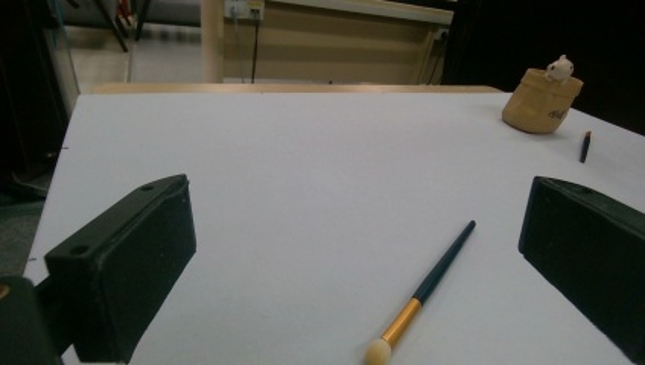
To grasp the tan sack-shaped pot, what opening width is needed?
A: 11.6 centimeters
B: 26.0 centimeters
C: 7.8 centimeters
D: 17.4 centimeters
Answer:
C
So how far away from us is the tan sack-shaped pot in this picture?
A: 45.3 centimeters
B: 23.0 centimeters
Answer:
A
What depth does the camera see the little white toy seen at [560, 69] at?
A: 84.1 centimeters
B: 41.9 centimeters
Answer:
B
